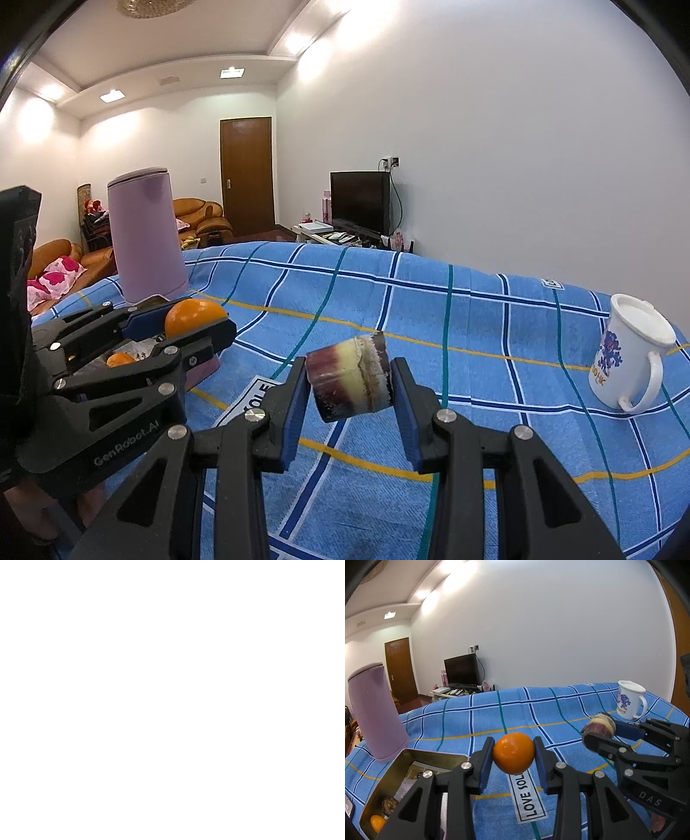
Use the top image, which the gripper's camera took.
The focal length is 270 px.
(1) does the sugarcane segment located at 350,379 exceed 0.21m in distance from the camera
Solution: No
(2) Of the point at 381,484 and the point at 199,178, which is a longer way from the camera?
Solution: The point at 199,178
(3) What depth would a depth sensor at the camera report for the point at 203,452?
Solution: Roughly 0.06m
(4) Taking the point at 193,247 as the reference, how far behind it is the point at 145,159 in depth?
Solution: Roughly 0.78m
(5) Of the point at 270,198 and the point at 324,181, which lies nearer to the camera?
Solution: The point at 324,181
